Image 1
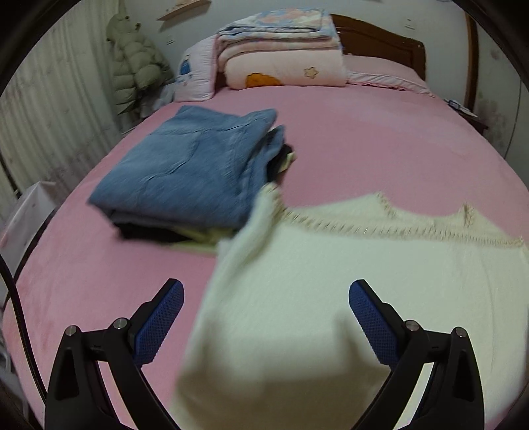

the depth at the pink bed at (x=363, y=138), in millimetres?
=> 408
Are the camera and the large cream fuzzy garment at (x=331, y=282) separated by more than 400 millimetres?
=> no
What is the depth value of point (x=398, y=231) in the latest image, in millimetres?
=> 223
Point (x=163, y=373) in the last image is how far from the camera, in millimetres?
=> 155
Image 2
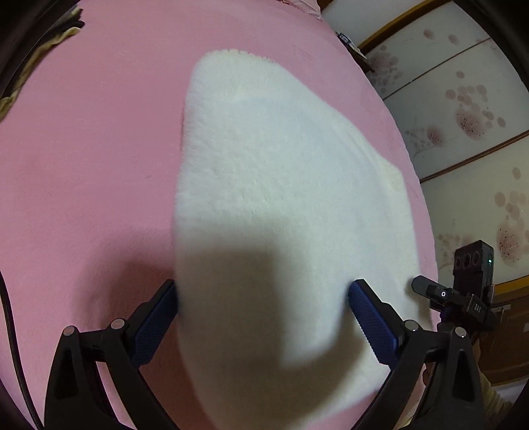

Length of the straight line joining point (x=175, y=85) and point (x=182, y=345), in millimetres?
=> 241
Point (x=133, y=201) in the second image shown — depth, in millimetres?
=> 128
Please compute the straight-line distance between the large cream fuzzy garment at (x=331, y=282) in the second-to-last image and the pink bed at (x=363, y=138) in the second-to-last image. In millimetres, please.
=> 372
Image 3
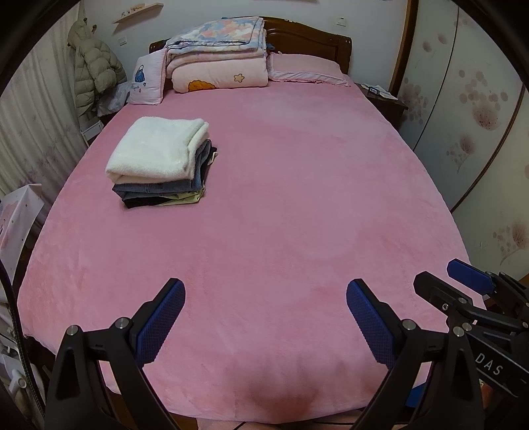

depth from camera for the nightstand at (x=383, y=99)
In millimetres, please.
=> 1295
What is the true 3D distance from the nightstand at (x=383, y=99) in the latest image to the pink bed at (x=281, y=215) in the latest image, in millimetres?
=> 1635
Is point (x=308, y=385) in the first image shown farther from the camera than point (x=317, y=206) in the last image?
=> no
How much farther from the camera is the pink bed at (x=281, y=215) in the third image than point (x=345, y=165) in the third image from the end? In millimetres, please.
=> 186
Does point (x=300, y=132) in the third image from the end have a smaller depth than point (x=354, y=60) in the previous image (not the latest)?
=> yes
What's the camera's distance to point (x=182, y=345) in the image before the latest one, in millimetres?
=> 113
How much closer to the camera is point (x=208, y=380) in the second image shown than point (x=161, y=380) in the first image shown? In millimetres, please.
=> 41
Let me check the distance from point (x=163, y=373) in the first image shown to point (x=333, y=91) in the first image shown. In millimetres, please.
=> 1037
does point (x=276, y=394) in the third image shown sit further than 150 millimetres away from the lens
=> yes
